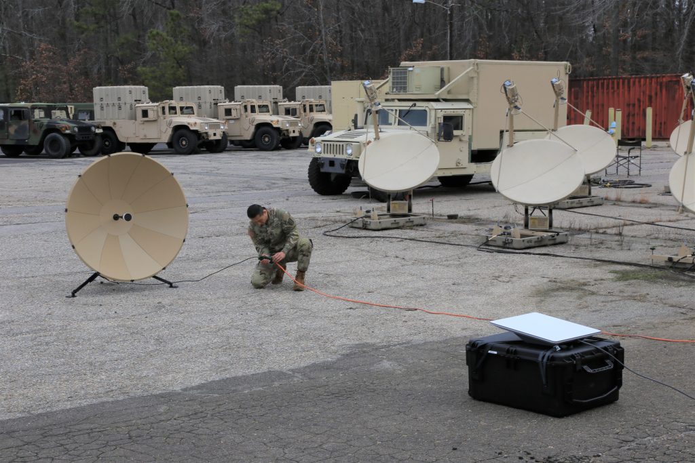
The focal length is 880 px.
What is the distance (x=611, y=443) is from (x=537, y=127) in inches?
600

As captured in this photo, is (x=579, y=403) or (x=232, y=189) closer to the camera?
(x=579, y=403)

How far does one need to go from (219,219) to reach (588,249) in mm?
6682

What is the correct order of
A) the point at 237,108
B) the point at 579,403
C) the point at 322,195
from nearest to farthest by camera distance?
the point at 579,403, the point at 322,195, the point at 237,108

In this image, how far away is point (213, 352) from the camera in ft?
24.5

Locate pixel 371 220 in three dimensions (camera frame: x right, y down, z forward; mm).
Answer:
(390, -176, 14312)

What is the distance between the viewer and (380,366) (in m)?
6.98

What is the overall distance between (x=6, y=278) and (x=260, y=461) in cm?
679

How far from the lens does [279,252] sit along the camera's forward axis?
9742 millimetres

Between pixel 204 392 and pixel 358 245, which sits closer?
pixel 204 392

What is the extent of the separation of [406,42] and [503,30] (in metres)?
6.43

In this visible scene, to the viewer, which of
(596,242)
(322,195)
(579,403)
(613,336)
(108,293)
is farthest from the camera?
(322,195)

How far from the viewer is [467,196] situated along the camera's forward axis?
19078 mm

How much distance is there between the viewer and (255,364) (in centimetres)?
711

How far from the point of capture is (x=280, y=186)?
21.5 m

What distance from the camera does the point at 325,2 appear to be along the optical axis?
2163 inches

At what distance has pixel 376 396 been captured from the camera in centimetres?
624

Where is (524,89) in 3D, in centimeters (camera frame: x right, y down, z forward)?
(395, -319, 1977)

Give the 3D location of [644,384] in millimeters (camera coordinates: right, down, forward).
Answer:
(2137, 1104, 6363)

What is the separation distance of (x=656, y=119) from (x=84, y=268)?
3182 centimetres

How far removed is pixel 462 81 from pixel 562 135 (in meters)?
2.40

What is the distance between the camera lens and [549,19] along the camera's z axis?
5228cm

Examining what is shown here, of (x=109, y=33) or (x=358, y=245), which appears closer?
(x=358, y=245)
